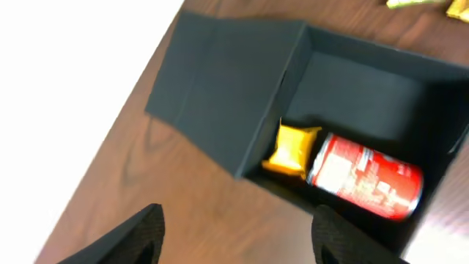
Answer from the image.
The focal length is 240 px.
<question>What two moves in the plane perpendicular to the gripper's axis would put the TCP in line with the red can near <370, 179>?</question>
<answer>Right by 139 millimetres / down by 78 millimetres</answer>
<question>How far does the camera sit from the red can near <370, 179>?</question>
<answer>243 millimetres</answer>
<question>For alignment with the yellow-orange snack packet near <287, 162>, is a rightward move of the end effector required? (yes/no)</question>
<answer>Yes</answer>
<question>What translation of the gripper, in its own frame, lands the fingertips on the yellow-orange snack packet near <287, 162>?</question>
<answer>Right by 70 millimetres / down by 105 millimetres / forward by 200 millimetres</answer>
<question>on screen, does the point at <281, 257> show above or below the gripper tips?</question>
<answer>Below</answer>
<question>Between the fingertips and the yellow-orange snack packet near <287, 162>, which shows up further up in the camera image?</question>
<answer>The yellow-orange snack packet near <287, 162></answer>
